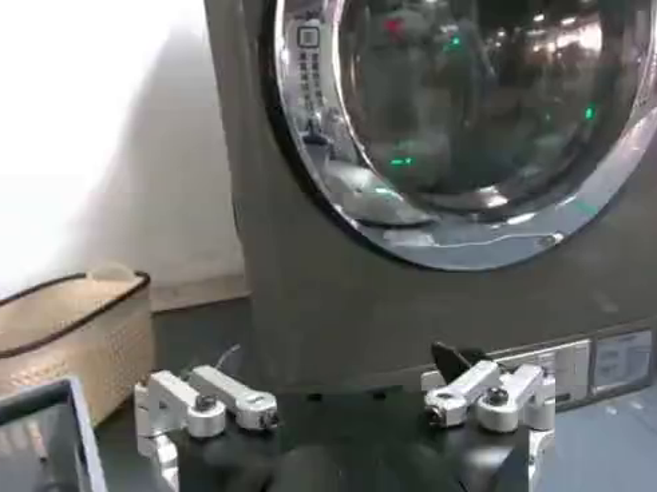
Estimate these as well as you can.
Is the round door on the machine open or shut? Shut
farther from camera: pixel (378,159) than pixel (16,142)? Nope.
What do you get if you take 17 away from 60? 43
Which is farther from the spot the photo was taken from, pixel (307,88) or pixel (92,237)? Reply in plain English. Farther: pixel (92,237)
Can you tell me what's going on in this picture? A robot's metal gripper parts are in front of a dark grey front-loading washer or dryer, with a tan basket and a grey bin off to the left.
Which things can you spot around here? A front-loading machine, a woven-look basket, a grey bin, two metal gripper parts
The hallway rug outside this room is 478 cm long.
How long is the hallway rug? The hallway rug is 478 cm long.
